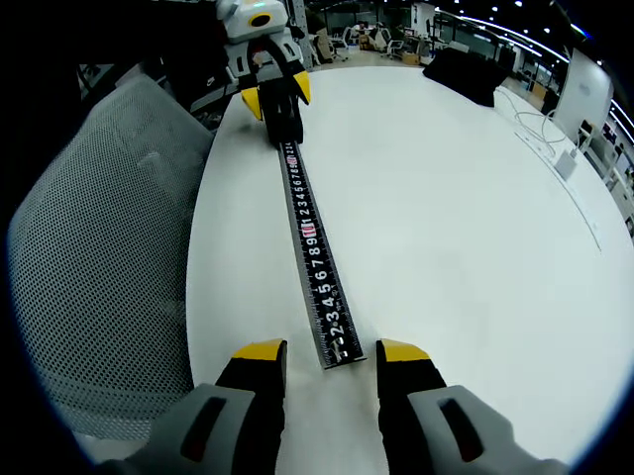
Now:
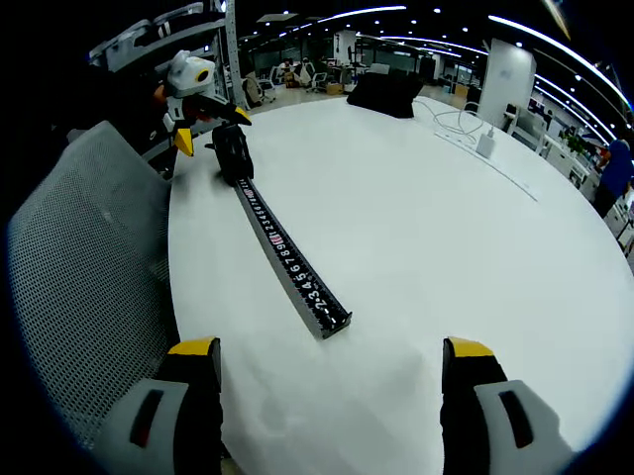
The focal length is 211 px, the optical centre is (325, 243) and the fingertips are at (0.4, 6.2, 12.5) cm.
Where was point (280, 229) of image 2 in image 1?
[317, 216]
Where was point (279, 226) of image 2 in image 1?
[316, 212]
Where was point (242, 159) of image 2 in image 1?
[290, 121]
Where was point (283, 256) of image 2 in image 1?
[311, 256]
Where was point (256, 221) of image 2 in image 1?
[291, 200]
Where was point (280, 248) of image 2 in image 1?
[310, 244]
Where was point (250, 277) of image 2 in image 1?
[270, 265]
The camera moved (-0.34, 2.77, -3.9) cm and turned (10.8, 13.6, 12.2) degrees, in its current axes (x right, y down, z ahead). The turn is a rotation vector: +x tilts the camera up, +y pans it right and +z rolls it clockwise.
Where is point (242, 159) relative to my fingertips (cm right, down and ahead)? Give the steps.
Same point in image 1: (290, 121)
Lens distortion: too large to triangulate
Depth ≈ 26.2 cm
Right of the camera ≈ -11.6 cm
Down from the camera ≈ -11.7 cm
From the fingertips = (right, down, depth) - fingertips = (-11.6, -11.7, 26.2) - (0.4, 6.2, 12.5) = (-12.0, -17.9, 13.7) cm
Would closing now pinch that exact spot? no
